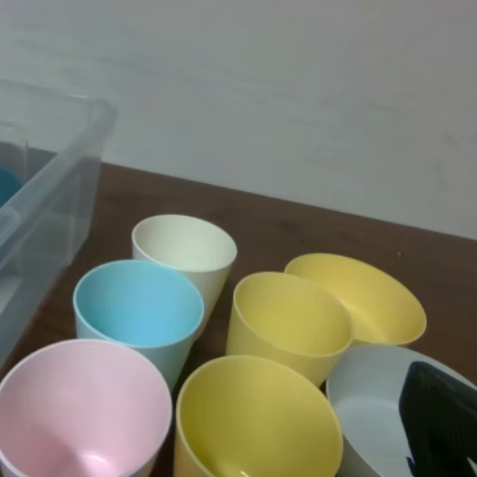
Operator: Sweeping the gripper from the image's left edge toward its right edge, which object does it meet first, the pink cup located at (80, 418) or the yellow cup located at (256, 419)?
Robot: The pink cup
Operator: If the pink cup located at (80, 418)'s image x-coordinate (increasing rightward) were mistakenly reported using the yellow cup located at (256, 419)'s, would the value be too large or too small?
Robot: Too large
